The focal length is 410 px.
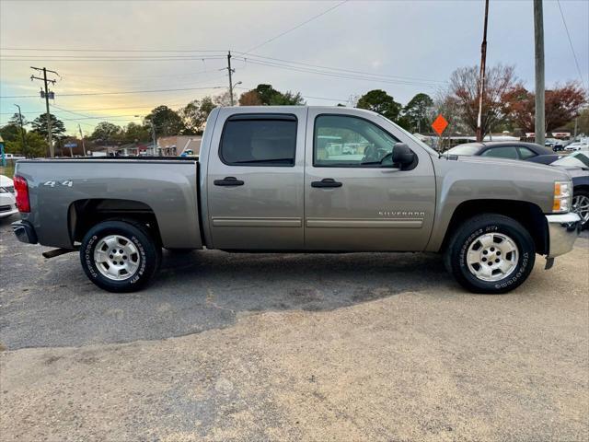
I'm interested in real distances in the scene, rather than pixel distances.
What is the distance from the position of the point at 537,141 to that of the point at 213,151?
38.0 feet

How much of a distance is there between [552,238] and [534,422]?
232cm

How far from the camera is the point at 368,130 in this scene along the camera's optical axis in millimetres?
4262

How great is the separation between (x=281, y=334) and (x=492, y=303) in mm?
2140

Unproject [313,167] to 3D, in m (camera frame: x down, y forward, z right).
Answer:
(-0.54, 4.14, 0.19)

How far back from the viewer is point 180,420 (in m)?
2.37

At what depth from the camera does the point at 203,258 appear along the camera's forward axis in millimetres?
5699

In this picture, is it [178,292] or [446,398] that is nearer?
[446,398]

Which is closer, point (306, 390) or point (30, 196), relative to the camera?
point (306, 390)

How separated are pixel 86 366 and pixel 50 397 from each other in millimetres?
367

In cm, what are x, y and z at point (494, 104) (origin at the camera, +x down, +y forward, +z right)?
(-1149, 4078, 1975)

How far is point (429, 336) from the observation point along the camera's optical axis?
3359mm

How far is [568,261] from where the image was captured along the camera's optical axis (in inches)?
215

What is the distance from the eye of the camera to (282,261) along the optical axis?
5445 mm

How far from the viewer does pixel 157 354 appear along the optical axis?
3.12m

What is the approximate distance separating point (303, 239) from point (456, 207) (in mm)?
1570

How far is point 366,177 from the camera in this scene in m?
4.11

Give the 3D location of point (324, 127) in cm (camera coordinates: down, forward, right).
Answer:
(-96, 425, 31)

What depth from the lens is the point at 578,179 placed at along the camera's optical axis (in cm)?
746

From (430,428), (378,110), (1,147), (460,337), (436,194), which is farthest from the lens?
(378,110)

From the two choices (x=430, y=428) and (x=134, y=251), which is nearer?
(x=430, y=428)

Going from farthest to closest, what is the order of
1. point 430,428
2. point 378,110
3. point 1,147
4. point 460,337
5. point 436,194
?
point 378,110
point 1,147
point 436,194
point 460,337
point 430,428

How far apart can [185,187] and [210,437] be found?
101 inches
